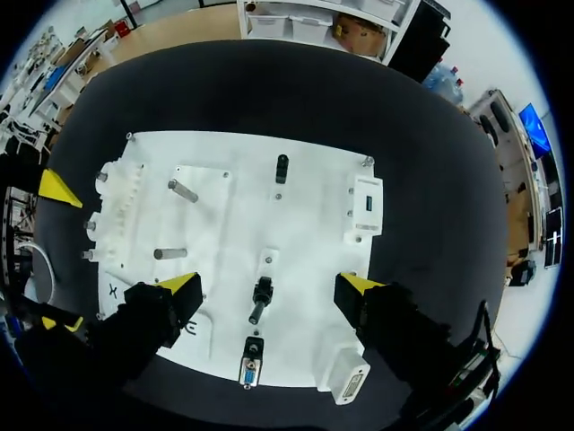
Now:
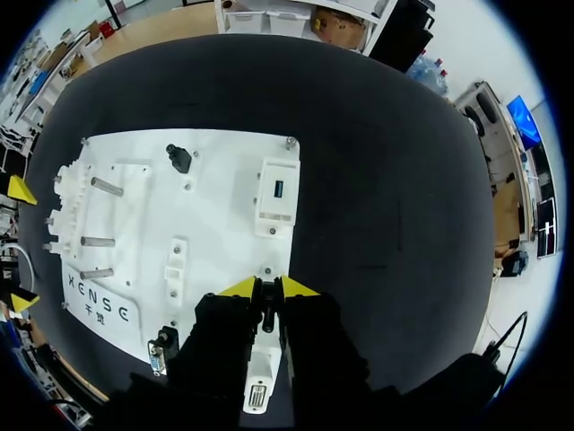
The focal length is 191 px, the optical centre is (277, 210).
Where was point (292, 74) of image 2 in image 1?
[353, 92]
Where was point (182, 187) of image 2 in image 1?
[272, 196]
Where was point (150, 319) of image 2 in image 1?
[225, 331]
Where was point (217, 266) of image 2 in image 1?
[309, 272]
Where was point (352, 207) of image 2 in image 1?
[409, 219]
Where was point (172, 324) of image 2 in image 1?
[255, 334]
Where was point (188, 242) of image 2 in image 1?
[280, 252]
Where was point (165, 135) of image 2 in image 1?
[242, 140]
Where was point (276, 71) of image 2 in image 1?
[339, 88]
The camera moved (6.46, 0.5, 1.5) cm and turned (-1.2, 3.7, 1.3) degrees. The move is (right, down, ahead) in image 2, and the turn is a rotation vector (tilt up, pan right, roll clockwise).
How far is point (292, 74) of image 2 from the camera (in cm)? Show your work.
In image 1: (353, 92)
Lens distortion: too large to triangulate
Depth: about 18.8 cm
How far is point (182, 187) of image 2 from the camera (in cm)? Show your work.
In image 1: (272, 196)
Lens distortion: too large to triangulate
Depth: about 14.8 cm
